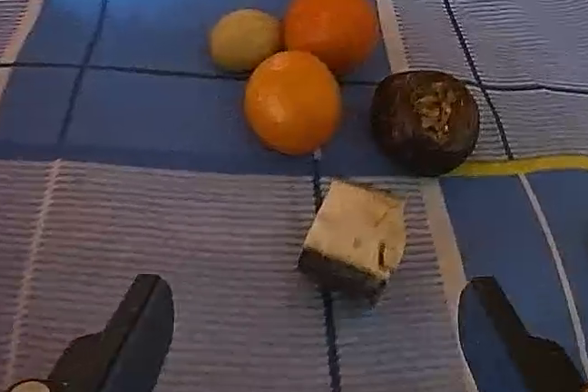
For the dark brown fruit at (421, 112), the stationary target, which direction must the small tan fruit at (245, 39) be moved horizontally in the image?
Answer:
right
in the photo, does the dark brown fruit at (421, 112) have to go down or up to get to the small tan fruit at (245, 39)?
Answer:
up
Is the dark brown fruit at (421, 112) less than 0.7 inches wide from edge to edge?
Answer:
no
